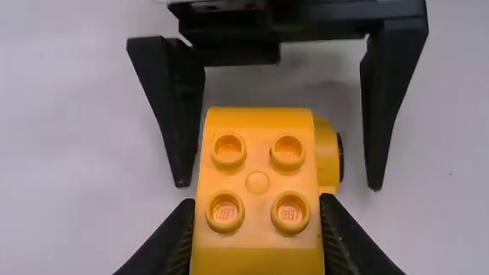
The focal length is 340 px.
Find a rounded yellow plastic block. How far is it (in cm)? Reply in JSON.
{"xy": [267, 171], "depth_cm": 9.2}
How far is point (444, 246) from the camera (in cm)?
16.6
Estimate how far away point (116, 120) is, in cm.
22.8
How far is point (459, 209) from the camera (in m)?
0.17
